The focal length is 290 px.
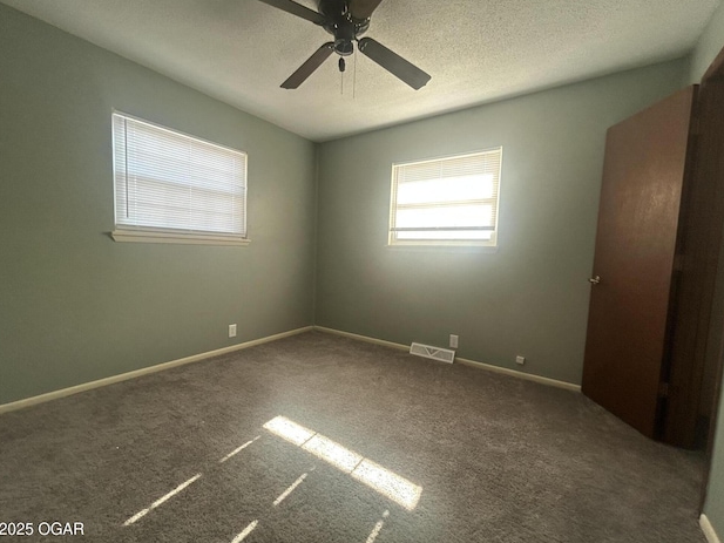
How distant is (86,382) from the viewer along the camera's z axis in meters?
2.22

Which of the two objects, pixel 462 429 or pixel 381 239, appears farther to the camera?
pixel 381 239

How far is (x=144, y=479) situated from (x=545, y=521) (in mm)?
1846

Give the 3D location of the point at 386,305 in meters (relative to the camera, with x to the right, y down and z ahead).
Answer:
(0.30, 0.43, 3.58)

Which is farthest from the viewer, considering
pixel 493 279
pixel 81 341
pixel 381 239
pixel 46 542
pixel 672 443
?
pixel 381 239

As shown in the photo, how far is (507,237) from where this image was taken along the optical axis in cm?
278

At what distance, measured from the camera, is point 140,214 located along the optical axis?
2.47m

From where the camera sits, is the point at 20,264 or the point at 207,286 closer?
the point at 20,264

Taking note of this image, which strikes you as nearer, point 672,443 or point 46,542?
point 46,542

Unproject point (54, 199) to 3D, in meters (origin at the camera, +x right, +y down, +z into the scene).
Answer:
(-2.20, -0.51, 2.03)

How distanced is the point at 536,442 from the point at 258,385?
2064 millimetres

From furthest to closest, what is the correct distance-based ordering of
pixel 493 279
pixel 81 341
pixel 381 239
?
pixel 381 239 > pixel 493 279 > pixel 81 341

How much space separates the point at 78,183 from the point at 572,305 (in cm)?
409

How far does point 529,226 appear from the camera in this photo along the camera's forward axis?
2.68 meters

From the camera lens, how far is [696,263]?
174cm

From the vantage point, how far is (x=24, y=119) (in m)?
1.89

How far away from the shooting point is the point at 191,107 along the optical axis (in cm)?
273

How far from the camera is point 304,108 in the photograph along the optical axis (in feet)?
9.90

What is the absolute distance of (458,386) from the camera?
2.53 meters

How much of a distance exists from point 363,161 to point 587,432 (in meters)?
3.39

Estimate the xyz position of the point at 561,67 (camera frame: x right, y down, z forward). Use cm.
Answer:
(155, -159, 225)

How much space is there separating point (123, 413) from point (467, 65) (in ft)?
11.7

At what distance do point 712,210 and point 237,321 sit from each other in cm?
394
